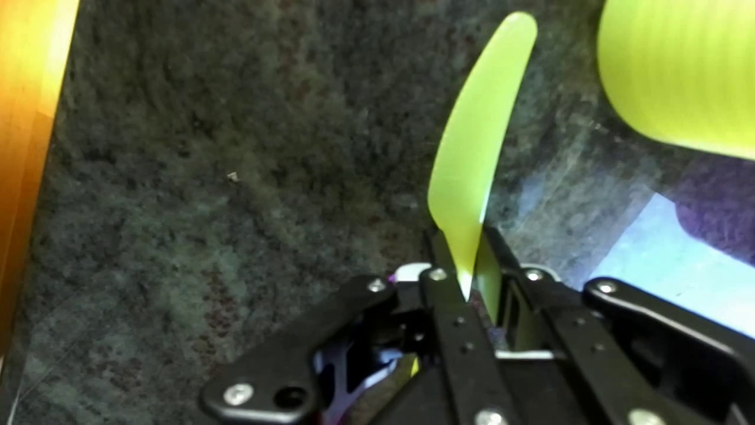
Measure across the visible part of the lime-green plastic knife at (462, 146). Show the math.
True size ≈ 2.2 cm
Opposite edges: (440, 141), (498, 156)
Apparent size = √((498 - 440)² + (156 - 141)²) = 60 px
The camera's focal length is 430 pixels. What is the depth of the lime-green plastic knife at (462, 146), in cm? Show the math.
Distance from the camera = focal length · true size / apparent size = 430 · 2.2 / 60 = 15.8 cm
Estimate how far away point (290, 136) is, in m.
0.155
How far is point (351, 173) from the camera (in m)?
0.160
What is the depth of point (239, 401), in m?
0.081
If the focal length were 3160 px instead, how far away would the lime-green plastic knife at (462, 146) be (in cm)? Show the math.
Distance from the camera = focal length · true size / apparent size = 3160 · 2.2 / 60 = 115.9 cm
